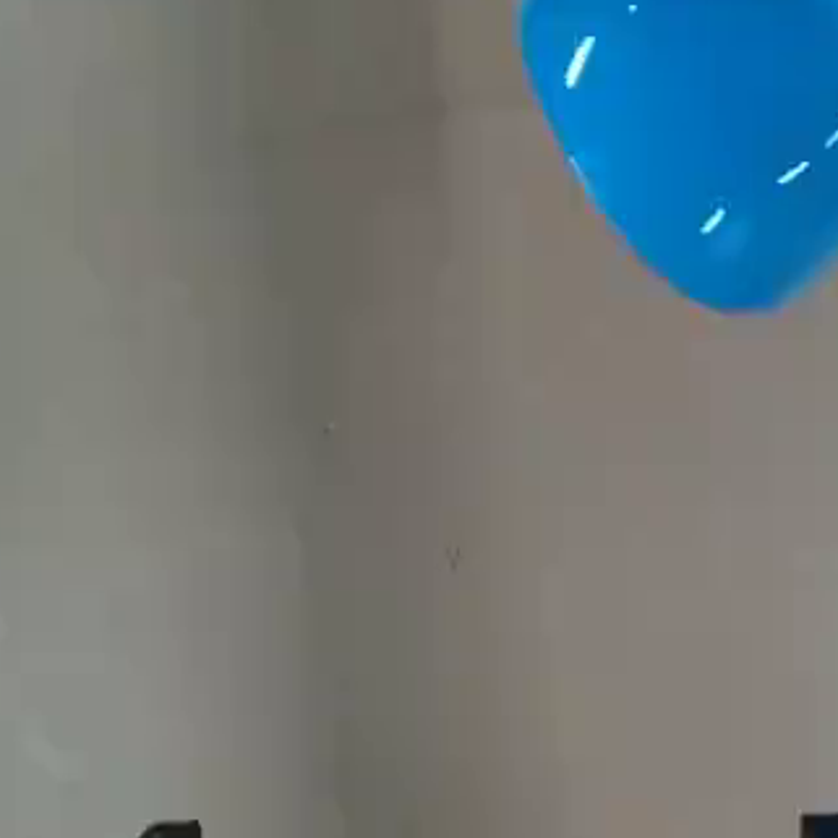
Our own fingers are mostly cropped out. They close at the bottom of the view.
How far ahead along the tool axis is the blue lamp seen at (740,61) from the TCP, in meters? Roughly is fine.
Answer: 0.08m.
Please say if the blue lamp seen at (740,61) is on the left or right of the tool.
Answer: Right.
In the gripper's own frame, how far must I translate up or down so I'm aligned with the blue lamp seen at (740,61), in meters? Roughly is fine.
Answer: Up: 0.14m.
